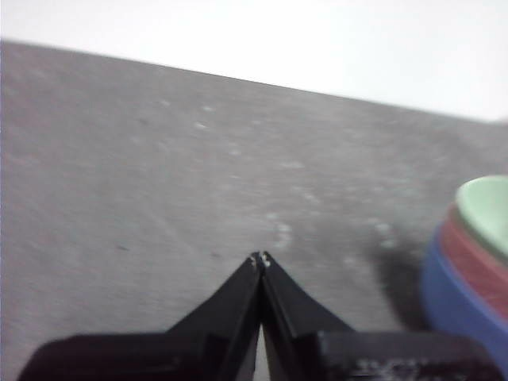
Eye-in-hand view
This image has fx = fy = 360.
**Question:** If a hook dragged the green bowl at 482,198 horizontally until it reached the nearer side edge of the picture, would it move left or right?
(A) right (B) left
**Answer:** (A) right

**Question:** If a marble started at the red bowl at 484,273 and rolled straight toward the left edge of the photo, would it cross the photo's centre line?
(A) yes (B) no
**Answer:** (A) yes

